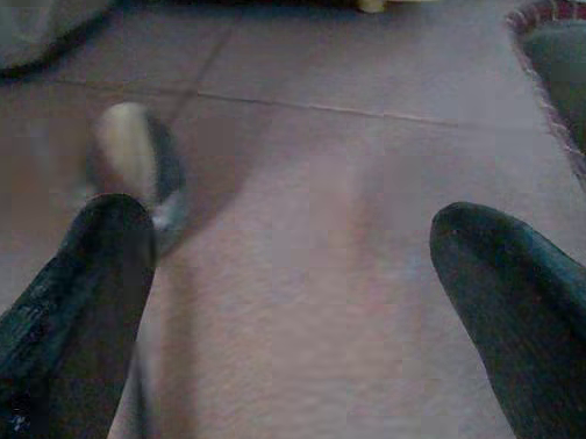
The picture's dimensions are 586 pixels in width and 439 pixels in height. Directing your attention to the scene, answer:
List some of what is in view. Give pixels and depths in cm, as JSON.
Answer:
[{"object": "metal spoon", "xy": [140, 164], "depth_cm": 16.9}]

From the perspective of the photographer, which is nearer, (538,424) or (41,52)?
(538,424)

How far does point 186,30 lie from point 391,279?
0.718ft

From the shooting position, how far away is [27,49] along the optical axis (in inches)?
8.93

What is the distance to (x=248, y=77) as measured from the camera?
25.2 cm

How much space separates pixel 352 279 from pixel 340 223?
1.04 inches

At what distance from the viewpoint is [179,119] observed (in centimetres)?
22.1

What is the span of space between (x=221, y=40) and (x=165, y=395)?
0.23m

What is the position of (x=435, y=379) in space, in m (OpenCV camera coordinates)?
(0.040, 0.044, 0.132)

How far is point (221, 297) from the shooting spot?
0.15 m

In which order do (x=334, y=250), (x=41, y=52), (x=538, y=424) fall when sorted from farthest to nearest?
(x=41, y=52) → (x=334, y=250) → (x=538, y=424)

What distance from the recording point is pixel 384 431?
12.1 centimetres

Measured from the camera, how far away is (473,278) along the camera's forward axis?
0.09 meters

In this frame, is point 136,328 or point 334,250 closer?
point 136,328

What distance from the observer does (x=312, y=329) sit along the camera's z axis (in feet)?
0.46

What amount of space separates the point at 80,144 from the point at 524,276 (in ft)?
0.62

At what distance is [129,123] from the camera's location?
6.94 inches

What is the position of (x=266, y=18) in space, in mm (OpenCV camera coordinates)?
(-17, -136, 311)
